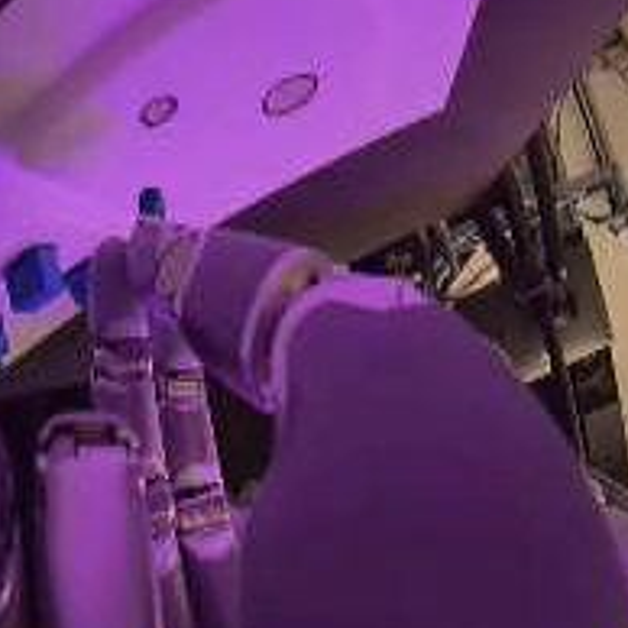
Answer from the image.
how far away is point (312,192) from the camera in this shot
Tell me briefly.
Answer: That's 0.296m.
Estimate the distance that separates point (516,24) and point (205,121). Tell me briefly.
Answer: Roughly 0.148m in a straight line.
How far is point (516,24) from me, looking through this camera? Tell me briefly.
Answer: I'd estimate 0.184m.
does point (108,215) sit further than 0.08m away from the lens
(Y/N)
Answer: Y.
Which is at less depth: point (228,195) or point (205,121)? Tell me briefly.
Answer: Point (205,121), it seems.
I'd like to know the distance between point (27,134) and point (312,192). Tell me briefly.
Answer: It's about 0.206m.
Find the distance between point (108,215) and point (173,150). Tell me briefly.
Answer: Best guess: 0.041m.
